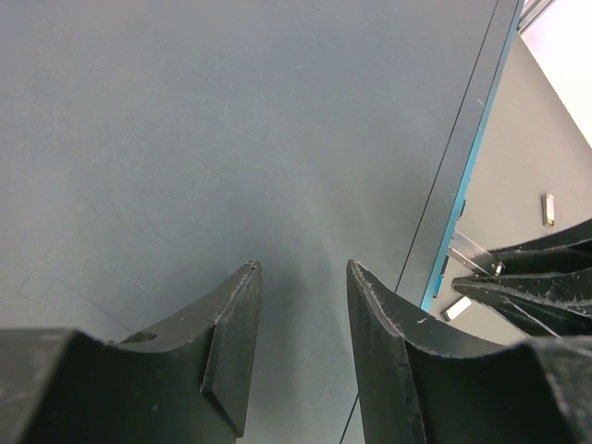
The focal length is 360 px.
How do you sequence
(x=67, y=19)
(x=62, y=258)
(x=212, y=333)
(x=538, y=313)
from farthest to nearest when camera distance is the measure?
(x=538, y=313), (x=67, y=19), (x=62, y=258), (x=212, y=333)

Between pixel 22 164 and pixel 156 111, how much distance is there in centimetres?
6.3

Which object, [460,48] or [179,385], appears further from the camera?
[460,48]

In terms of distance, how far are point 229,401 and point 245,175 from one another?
0.376 feet

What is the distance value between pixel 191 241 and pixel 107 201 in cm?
4.2

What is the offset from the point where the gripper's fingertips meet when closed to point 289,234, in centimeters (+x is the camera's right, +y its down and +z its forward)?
(-0.7, -1.3, 3.1)

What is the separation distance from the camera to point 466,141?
22.3cm

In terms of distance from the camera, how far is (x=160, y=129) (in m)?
0.178

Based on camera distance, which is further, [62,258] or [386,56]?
[386,56]

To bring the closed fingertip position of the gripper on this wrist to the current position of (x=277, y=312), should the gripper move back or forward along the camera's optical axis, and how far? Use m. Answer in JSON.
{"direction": "forward", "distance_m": 0.020}

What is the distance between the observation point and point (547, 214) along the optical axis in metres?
0.595

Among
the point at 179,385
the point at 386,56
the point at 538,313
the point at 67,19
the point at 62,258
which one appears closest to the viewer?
the point at 179,385

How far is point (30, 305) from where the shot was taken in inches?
5.75

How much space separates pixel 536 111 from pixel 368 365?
2.487ft

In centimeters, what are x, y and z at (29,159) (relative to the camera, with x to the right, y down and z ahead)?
(-12.1, -2.8, 15.9)

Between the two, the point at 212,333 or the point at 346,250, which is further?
the point at 346,250

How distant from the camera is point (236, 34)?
0.202 metres

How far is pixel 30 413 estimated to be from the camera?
1.23 inches

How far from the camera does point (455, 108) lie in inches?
8.96

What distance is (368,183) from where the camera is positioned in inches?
7.79

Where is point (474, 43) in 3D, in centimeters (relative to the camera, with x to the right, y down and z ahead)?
(12.1, -12.4, 24.7)

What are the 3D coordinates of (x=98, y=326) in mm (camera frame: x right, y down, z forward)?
(-85, 43, 150)

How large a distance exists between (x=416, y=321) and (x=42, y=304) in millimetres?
148

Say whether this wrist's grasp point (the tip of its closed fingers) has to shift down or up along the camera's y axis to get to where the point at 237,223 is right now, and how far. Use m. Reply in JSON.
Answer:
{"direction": "up", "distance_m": 0.019}

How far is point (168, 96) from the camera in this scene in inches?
7.20

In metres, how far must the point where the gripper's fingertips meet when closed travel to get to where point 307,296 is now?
0.030

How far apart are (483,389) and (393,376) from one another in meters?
0.031
